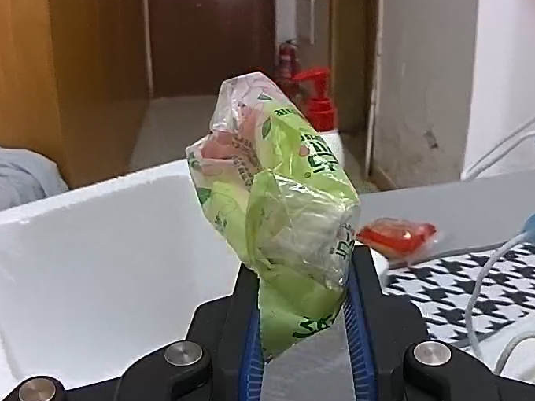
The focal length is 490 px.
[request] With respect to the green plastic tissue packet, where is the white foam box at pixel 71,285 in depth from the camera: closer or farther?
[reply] Farther
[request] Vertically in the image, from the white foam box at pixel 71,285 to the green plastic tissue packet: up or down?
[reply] Up
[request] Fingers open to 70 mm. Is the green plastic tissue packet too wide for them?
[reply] No
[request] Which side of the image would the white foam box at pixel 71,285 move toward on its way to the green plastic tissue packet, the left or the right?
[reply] Right
